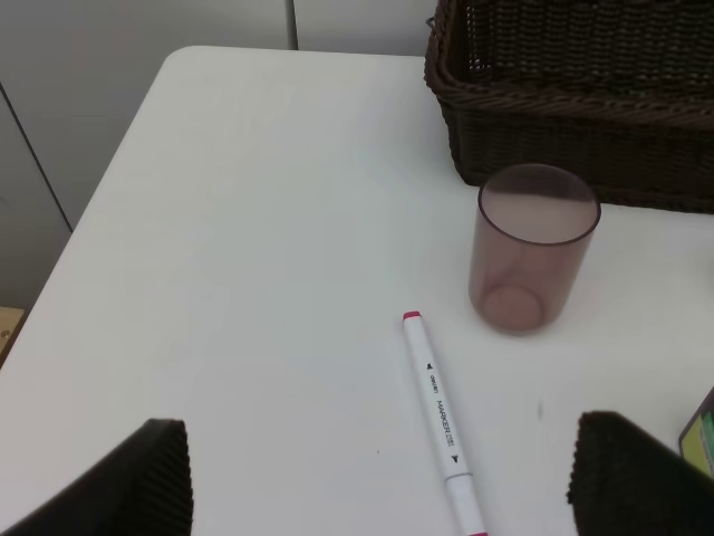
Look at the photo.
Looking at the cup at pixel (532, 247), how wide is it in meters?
0.06 m
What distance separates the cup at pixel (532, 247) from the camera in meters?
0.34 m
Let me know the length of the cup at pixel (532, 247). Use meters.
0.10 m
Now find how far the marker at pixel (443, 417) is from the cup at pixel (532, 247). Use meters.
0.10 m
